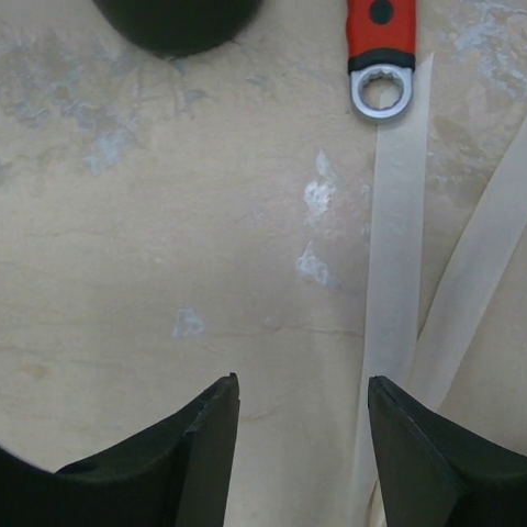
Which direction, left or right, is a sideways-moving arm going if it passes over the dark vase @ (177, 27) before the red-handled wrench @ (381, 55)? Right.
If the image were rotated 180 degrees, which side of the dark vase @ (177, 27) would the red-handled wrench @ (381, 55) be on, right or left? Left.
